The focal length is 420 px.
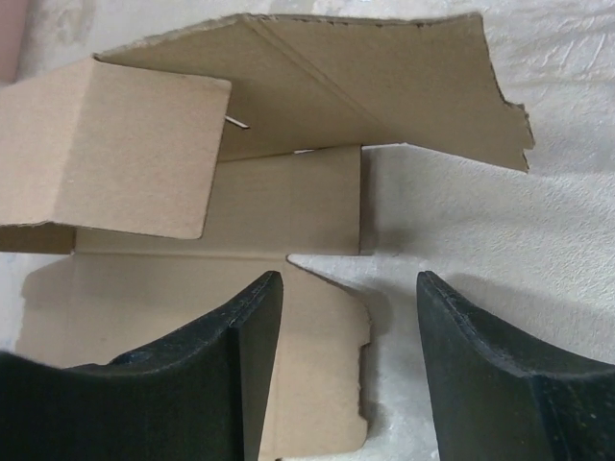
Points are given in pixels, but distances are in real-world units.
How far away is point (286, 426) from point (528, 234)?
0.130 meters

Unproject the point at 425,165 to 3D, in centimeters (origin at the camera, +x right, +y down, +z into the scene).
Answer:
(4.6, -2.5, 16.0)

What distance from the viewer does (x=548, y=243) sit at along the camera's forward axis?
0.436ft

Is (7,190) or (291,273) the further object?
(291,273)

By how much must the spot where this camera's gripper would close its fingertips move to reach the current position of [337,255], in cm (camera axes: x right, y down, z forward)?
(-0.2, -0.7, 3.0)

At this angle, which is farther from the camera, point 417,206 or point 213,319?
point 417,206

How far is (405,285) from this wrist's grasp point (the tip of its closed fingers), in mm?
26

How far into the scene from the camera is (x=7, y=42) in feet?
1.158

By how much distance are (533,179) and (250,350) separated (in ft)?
0.357

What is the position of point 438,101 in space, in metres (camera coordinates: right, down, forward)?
(0.037, -0.037, 0.115)

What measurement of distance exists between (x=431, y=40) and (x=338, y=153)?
3.73 inches

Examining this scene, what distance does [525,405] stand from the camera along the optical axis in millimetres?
53

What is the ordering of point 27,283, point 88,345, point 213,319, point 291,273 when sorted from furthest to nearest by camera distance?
point 27,283, point 88,345, point 291,273, point 213,319

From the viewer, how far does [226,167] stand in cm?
22.0

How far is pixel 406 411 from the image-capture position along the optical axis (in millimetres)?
155

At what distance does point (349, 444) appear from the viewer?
0.167 metres

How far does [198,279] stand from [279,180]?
70mm

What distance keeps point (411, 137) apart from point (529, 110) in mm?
42

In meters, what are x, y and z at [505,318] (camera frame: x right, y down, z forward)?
(0.069, 0.031, 0.138)

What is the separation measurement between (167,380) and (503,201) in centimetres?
12.5

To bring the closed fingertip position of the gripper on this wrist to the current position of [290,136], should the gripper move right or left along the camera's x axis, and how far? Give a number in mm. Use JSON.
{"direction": "left", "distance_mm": 21}

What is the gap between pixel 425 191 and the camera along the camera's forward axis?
0.522 ft

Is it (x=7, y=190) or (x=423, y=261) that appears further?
(x=423, y=261)

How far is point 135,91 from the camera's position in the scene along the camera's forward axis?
0.403 feet

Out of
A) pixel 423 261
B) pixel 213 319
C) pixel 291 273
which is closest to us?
pixel 213 319

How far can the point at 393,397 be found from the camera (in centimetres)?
15.8

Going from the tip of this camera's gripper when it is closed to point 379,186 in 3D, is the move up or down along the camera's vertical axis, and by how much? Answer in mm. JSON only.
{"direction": "up", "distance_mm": 36}
